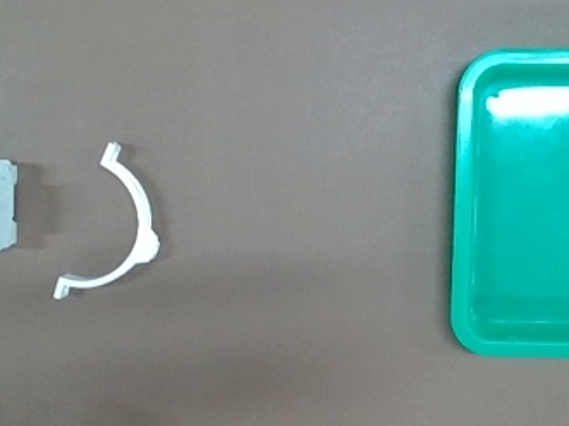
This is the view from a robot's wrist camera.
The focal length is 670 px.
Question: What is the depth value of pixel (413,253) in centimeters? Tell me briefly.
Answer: Close to 60.1 cm.

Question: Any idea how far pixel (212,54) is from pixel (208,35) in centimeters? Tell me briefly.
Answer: I get 1.7 cm.

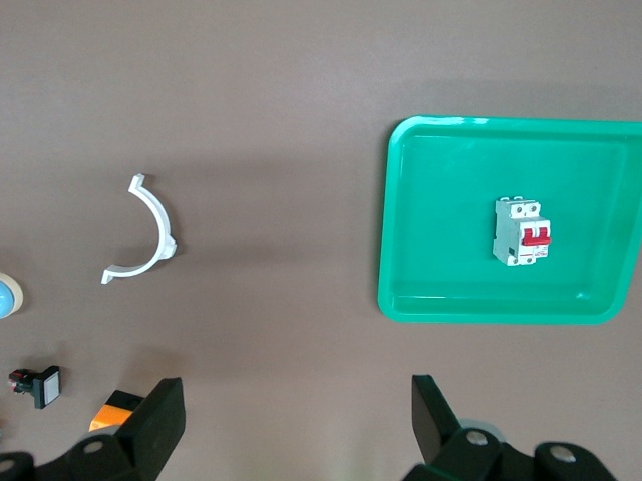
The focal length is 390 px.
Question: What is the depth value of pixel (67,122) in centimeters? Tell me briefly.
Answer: Close to 46.5 cm.

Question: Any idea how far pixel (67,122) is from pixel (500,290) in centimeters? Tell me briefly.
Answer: I get 59.7 cm.

